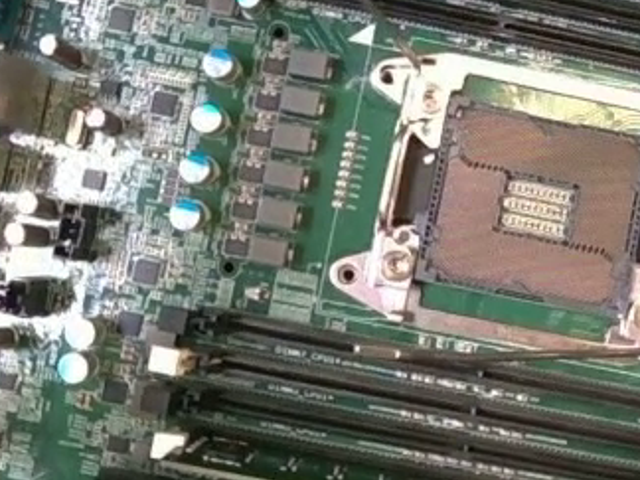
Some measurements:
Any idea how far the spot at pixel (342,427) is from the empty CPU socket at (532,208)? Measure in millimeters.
around 80 millimetres

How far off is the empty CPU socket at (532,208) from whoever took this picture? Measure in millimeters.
around 211 millimetres

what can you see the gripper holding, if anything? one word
nothing

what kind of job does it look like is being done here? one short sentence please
it looks like someone is working on a computer's motherboard.

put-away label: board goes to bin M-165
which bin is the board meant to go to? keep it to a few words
bin M-165

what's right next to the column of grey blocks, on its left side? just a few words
round blue-and-white topped capacitors

